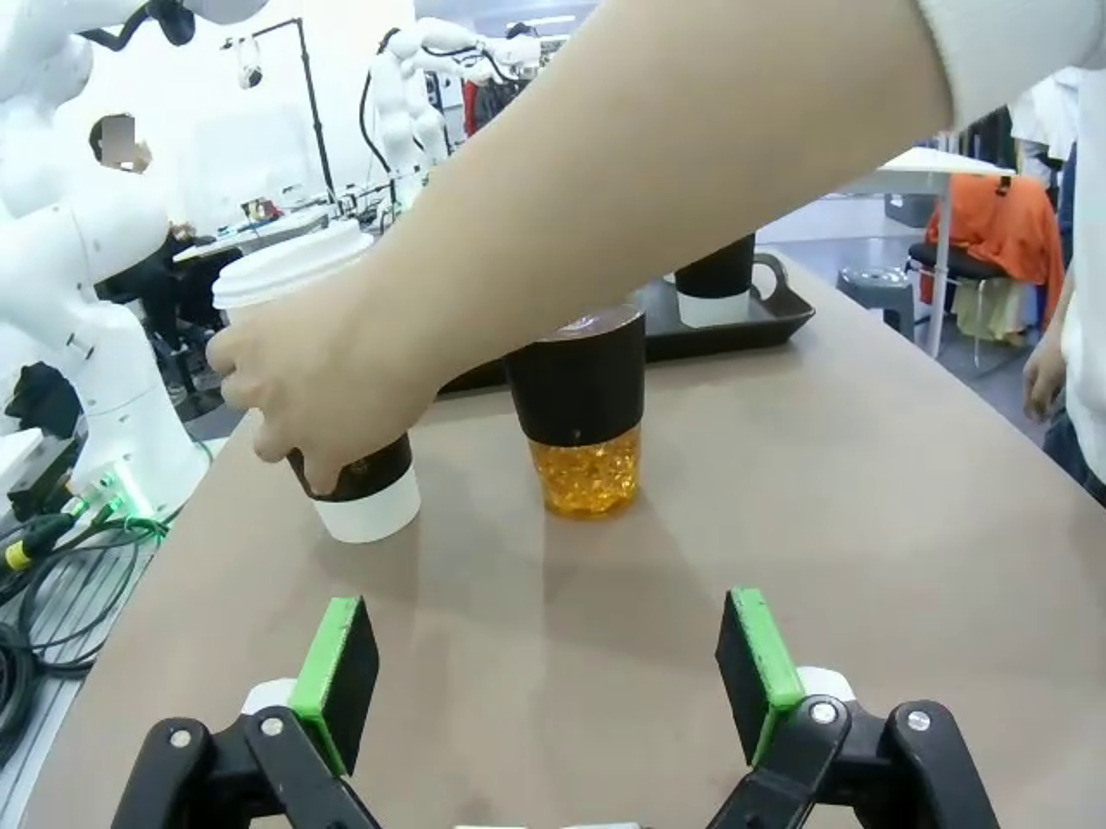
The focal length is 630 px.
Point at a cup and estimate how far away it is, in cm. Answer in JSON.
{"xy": [578, 380], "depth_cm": 28.7}
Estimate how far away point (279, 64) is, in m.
2.062
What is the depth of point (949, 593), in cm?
24.7
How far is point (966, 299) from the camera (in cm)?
230.3
